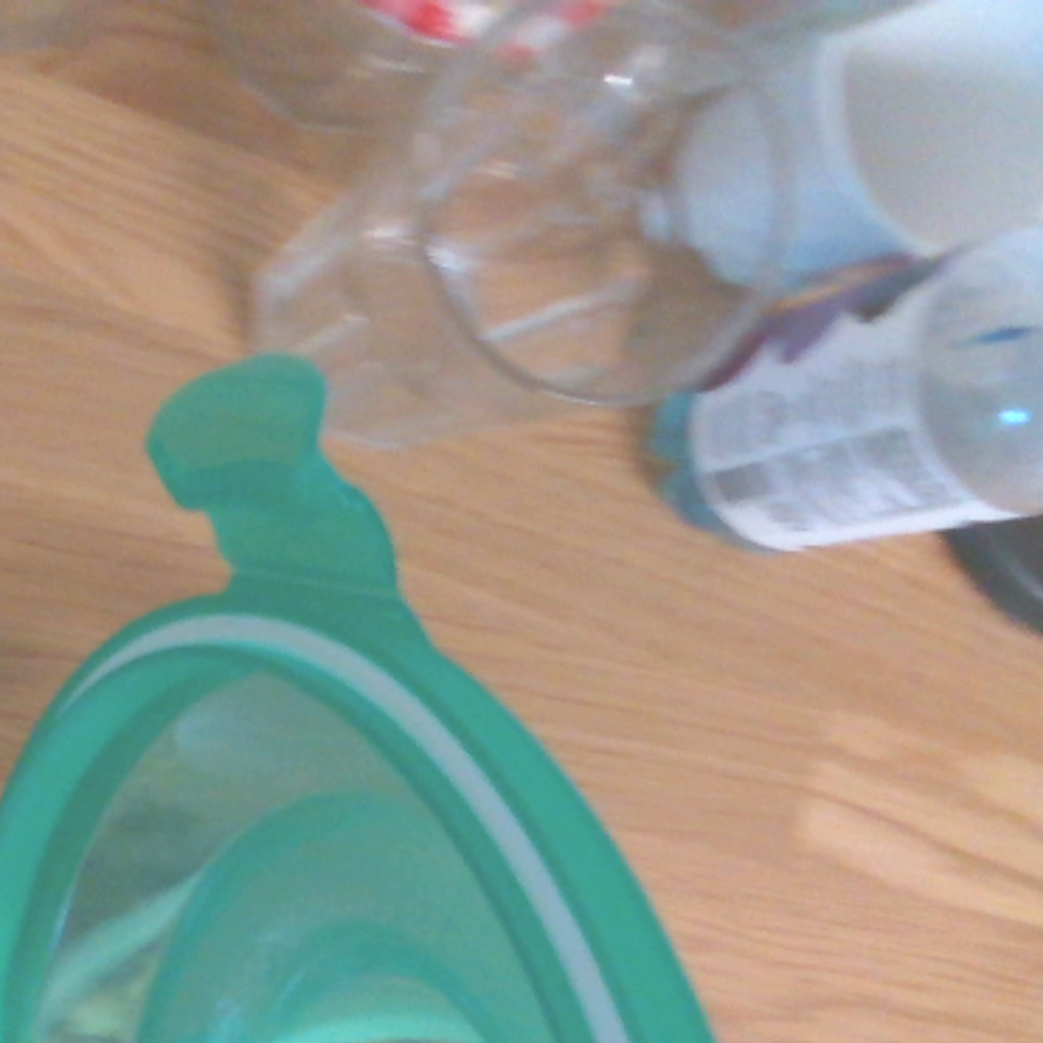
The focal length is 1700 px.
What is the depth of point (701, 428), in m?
0.471
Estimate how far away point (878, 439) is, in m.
0.400
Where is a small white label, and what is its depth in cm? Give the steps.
Location: (813, 451)
Edges: (819, 301), (858, 537)
Size in the image = √((858 - 819)² + (537 - 301)²) = 239 px
Physical size ≈ 6.0 cm
Distance from the camera = focal length × physical size / size in the image = 1700 × 6.0 / 239 = 42.7 cm
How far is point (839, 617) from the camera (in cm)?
52.4
